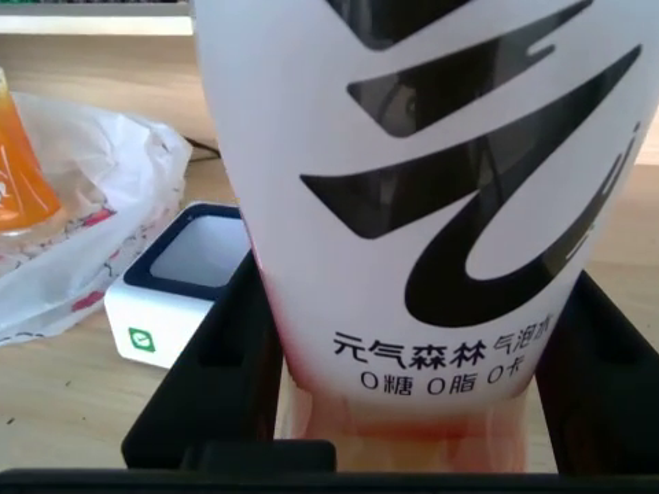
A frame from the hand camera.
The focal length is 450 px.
### I need to know: is the scanner @ [187, 280] nearer the camera than the point at [154, 222] is?
Yes

### Tell me which of the bag @ [70, 261] and the white-labelled bottle @ [441, 179] sits nearer to the lens. Use a full sentence.
Comparing how far the bag @ [70, 261] and the white-labelled bottle @ [441, 179] are from the camera, the nearer is the white-labelled bottle.

### how far away is the point at [187, 410] from the camera in this shot
In inches, please. Use a full sentence.
Looking through the camera, the point at [187, 410] is about 3 inches away.

### Farther one, the point at [563, 346] or the point at [589, 201]? Use a full sentence.
Checking the point at [563, 346] against the point at [589, 201], the farther from the camera turns out to be the point at [563, 346].

